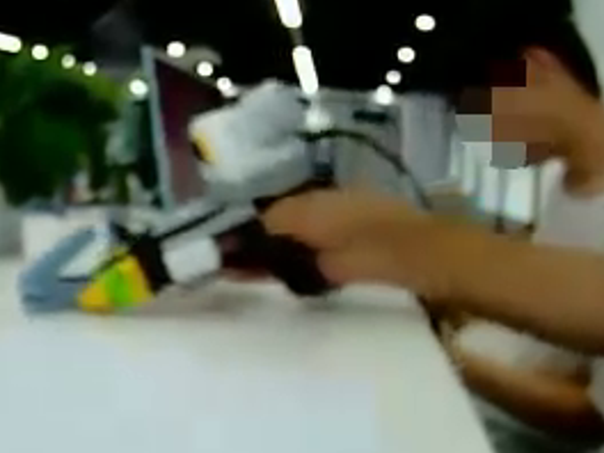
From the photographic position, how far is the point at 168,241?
12.28 inches

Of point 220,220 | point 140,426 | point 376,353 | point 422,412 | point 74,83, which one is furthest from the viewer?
point 74,83

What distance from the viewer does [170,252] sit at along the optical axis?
30.8cm

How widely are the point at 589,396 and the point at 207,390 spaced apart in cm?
56.6

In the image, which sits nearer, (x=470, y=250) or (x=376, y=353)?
(x=376, y=353)

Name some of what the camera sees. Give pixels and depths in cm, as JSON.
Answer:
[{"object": "green plant", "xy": [8, 120], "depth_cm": 46.4}]

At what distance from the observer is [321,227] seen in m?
0.338

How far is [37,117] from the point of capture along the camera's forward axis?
48.5cm

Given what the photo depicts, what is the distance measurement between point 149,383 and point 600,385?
1.890 feet

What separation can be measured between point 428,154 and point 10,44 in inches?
203.79

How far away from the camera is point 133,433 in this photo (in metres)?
0.148

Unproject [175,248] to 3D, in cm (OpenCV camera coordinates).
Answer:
(-8.3, 1.4, 31.0)

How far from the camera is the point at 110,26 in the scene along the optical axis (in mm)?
1964

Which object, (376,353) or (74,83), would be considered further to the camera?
(74,83)

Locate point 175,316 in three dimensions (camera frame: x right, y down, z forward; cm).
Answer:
(-7.7, 5.5, 28.6)

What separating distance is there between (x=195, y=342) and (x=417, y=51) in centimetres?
601.9

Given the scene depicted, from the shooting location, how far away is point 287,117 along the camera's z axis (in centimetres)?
34.7

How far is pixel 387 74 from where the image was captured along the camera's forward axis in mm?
5975
